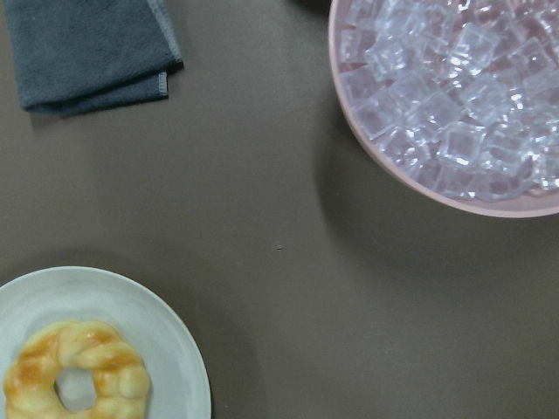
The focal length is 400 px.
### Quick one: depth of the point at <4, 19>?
33.1 cm

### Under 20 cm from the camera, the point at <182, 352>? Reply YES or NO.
NO

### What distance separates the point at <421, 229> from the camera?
31.5 cm

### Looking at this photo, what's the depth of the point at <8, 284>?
29.8 cm

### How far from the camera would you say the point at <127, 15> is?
31.5 cm

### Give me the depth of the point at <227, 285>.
31.7 cm

